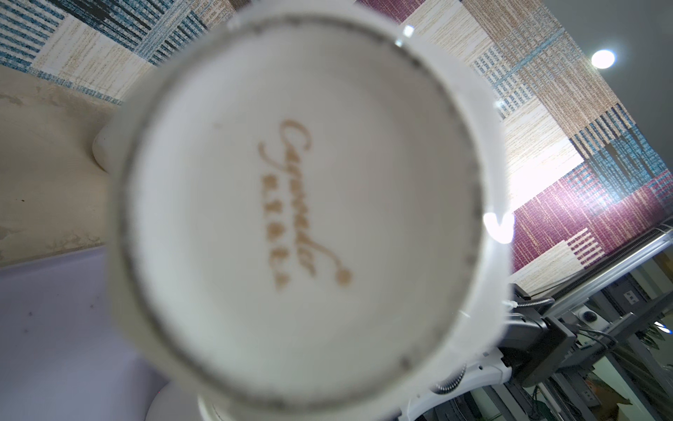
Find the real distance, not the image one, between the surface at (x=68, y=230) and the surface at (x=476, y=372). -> 0.597 meters
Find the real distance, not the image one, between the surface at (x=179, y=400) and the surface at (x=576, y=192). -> 0.907 meters
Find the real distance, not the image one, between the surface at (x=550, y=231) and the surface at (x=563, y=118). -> 0.272 meters
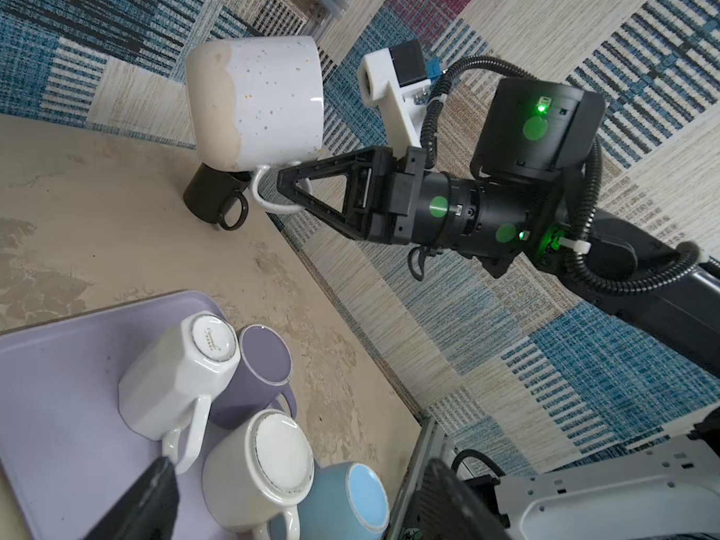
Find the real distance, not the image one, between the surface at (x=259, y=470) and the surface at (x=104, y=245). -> 0.321 meters
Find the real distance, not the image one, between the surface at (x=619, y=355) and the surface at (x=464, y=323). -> 0.233 meters
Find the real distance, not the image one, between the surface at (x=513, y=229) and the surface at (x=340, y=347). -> 0.433 meters
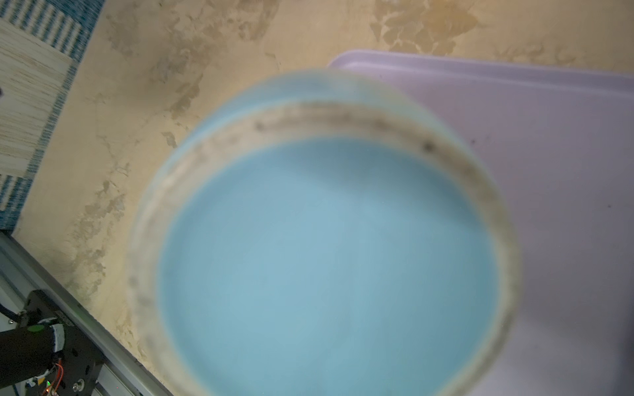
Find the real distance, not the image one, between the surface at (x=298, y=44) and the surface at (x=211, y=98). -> 0.133 meters
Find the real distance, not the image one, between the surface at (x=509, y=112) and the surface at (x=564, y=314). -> 0.143 meters
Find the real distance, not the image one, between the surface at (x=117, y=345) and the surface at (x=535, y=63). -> 0.535 meters
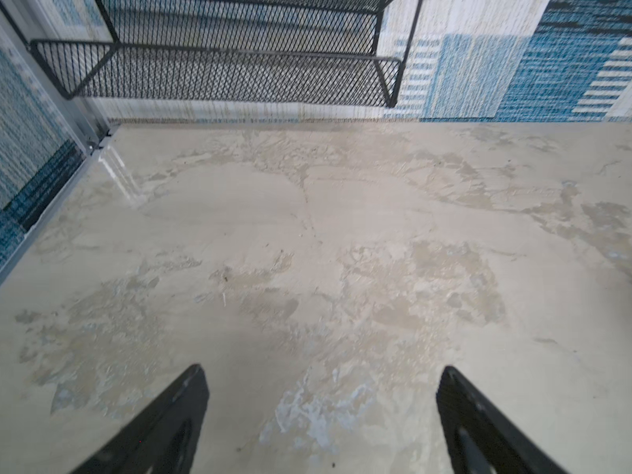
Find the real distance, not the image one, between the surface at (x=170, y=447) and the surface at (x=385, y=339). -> 0.162 meters
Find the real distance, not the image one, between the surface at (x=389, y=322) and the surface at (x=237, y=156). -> 0.260 meters
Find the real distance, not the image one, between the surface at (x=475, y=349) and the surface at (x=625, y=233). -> 0.238 meters
